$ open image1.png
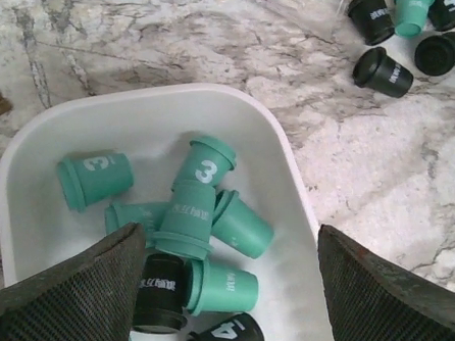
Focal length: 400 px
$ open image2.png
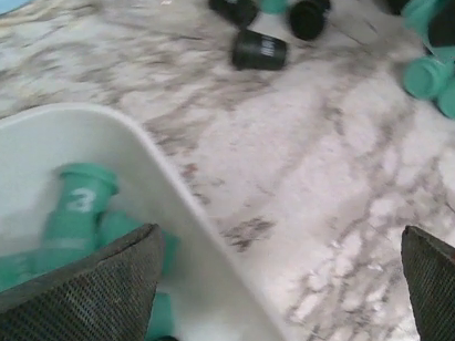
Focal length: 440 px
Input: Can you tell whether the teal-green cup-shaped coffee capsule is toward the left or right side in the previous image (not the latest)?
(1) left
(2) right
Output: 1
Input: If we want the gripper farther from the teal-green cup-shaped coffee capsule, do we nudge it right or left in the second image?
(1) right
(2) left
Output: 1
